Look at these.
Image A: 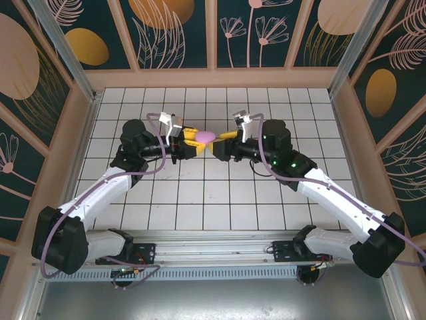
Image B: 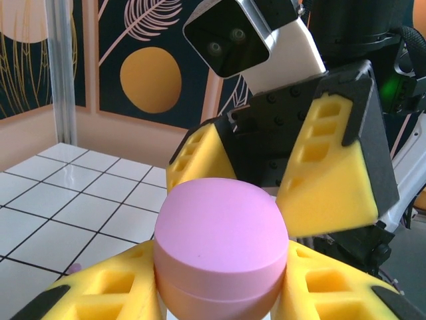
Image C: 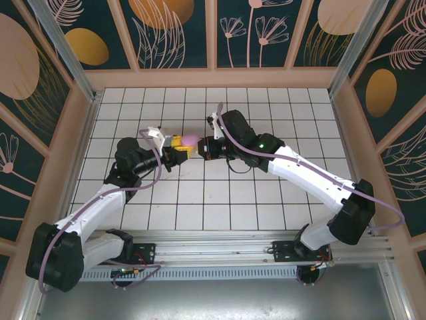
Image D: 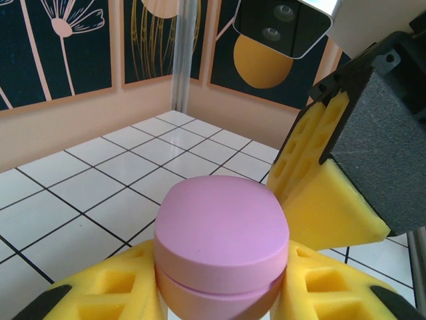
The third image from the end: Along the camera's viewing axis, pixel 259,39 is 14.0 cm out.
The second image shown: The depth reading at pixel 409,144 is 40.7 cm.
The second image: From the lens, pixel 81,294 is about 6.3 cm away.
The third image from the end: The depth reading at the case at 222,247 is 7.0 cm.
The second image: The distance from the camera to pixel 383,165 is 10.9 cm.
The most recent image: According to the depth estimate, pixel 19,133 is 50.3 cm from the camera.
